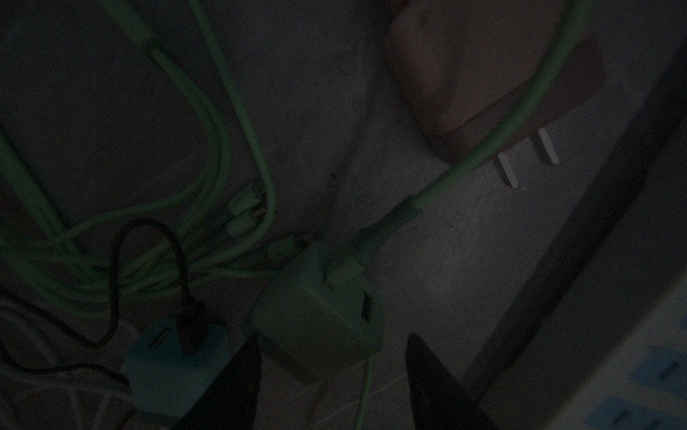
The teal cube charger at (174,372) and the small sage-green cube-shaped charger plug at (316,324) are 8 cm apart.
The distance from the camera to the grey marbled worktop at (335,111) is 9 cm.
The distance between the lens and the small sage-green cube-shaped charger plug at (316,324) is 8 cm.
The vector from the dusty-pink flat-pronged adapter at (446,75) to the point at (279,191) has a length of 7 cm.
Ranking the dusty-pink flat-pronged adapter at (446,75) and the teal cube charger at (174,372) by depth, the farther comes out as the teal cube charger.
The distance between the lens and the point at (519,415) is 11 cm.
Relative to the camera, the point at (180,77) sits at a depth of 8 cm.
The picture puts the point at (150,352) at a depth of 11 cm.
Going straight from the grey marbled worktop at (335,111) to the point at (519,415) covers 15 cm.
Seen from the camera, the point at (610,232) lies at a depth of 10 cm.
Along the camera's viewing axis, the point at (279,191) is 11 cm out.
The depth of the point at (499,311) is 11 cm.
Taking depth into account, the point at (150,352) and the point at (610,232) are 20 cm apart.
